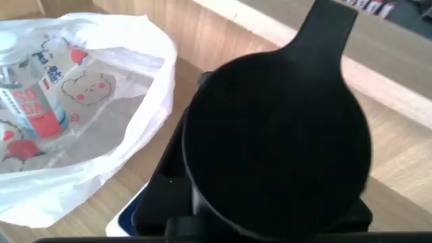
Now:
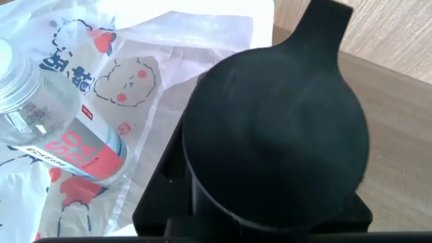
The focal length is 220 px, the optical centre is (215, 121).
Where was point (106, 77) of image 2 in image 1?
[74, 80]
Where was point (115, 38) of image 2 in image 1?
[86, 55]
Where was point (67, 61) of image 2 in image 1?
[47, 60]
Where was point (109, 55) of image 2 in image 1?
[79, 65]
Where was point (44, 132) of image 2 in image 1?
[16, 83]
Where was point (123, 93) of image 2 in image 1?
[82, 94]
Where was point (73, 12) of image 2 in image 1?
[60, 32]
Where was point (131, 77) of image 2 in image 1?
[92, 86]
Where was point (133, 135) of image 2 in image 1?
[80, 123]
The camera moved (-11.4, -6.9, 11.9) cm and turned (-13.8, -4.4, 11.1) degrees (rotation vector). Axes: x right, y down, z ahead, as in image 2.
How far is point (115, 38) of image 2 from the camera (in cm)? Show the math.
In image 1: (86, 55)
Lens distortion: small
Corrected for the turn = (86, 55) rotated by (13.8, 4.4, -11.1) degrees = (81, 24)
Shift in x = 81 - 115 = -34 px
Pixels from centre = 81 - 215 = -134 px
Depth = (focal length × move right - pixels from centre × move ahead) / shift = (220 × (-11.4) - (-134) × 11.9) / (-34) = (-2508 - (-1594.6)) / (-34) = -913.4 / (-34) = 26.9 cm
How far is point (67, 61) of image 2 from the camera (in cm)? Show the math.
In image 1: (47, 60)
Lens distortion: small
Corrected for the turn = (47, 60) rotated by (13.8, 4.4, -11.1) degrees = (47, 38)
Shift in y = 38 - 61 = -23 px
Pixels from centre = 38 - 121 = -83 px
Depth = (focal length × move down - pixels from centre × move ahead) / shift = (220 × (-6.9) - (-83) × 11.9) / (-23) = (-1518 - (-987.7)) / (-23) = -530.3 / (-23) = 23.1 cm
